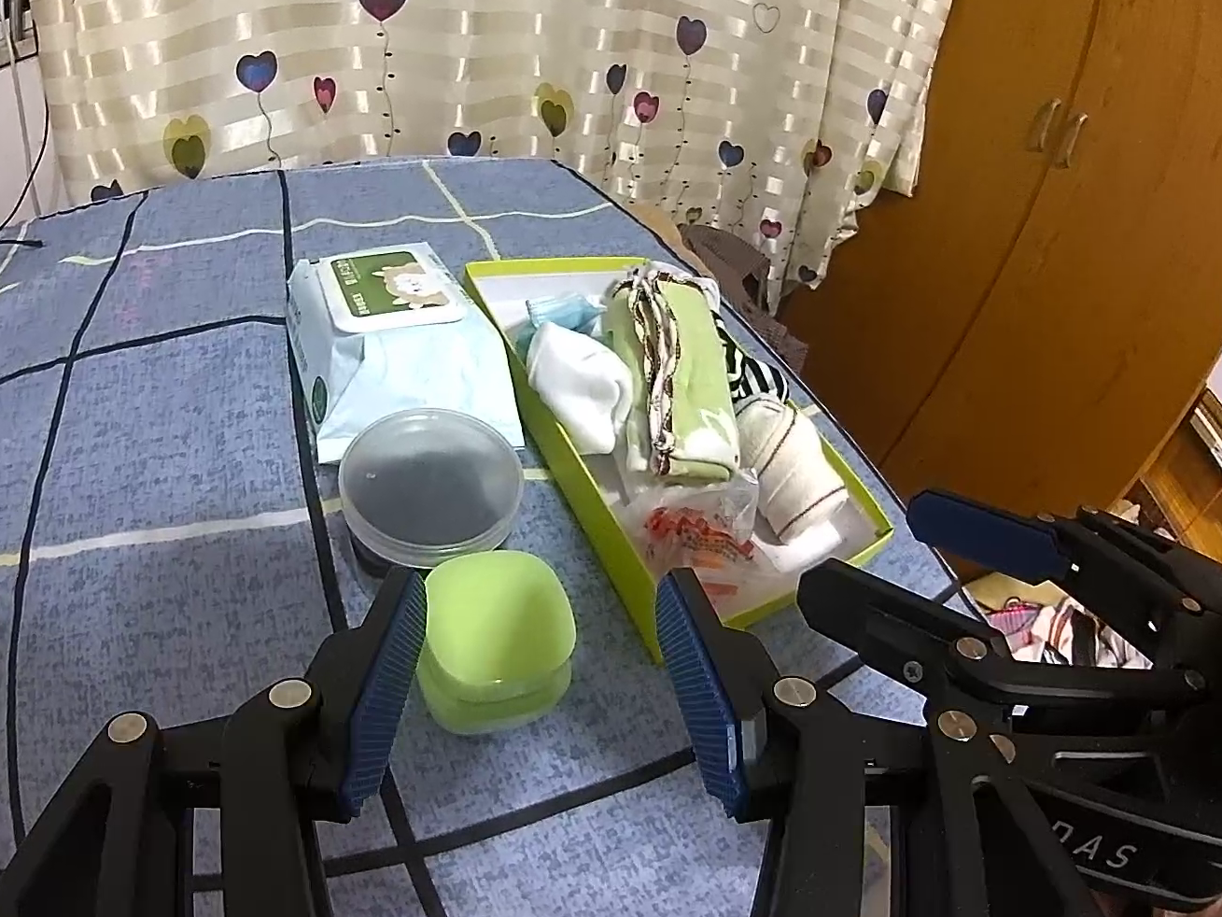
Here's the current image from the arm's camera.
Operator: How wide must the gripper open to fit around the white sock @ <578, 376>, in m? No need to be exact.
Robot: 0.04 metres, roughly.
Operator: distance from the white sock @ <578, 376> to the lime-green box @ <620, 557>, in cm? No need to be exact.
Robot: approx 9 centimetres
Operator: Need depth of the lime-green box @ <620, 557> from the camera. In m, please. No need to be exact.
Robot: Roughly 0.24 metres.
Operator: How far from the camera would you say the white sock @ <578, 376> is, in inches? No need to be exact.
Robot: The depth is 11 inches.
